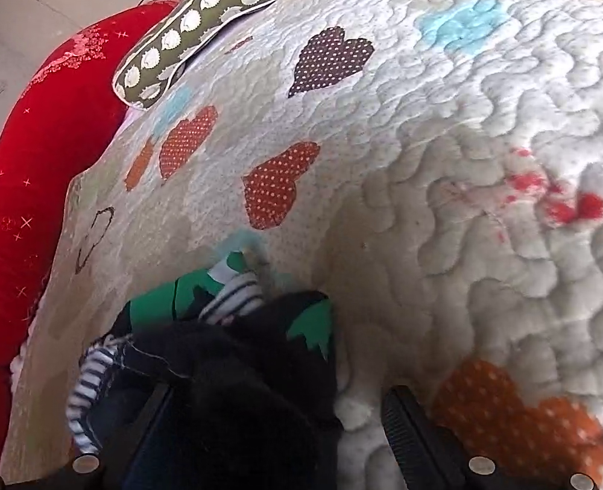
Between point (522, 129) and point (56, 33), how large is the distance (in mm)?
2415

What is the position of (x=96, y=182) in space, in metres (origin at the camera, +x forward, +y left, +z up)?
(0.585, 0.362, 0.121)

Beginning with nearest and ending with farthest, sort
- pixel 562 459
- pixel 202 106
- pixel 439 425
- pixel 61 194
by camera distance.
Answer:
pixel 562 459, pixel 439 425, pixel 202 106, pixel 61 194

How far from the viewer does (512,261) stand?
108mm

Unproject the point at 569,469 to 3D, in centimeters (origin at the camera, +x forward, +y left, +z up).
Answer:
(6.5, -7.3, -5.5)

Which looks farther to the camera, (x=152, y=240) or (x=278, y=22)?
(x=278, y=22)

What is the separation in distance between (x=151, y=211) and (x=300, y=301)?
232 millimetres

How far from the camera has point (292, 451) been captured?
0.326ft

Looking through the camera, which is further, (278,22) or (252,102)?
(278,22)

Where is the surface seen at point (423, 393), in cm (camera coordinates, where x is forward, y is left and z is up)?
(10.6, -3.9, -4.6)

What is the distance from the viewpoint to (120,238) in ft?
1.15

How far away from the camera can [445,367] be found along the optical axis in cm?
10.6

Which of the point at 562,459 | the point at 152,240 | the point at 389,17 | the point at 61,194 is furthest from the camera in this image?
the point at 61,194

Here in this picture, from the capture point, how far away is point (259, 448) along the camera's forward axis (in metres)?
0.10

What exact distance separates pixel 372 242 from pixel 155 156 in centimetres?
33.3

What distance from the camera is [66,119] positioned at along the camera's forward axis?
655 mm

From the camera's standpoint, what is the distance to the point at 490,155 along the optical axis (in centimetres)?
13.0

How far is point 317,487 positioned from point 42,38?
2500 mm

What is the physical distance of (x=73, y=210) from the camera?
0.62 metres

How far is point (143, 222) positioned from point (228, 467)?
0.889 ft

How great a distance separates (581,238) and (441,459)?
82 millimetres

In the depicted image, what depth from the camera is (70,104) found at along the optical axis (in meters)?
0.67

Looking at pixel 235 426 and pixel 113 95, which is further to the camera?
pixel 113 95
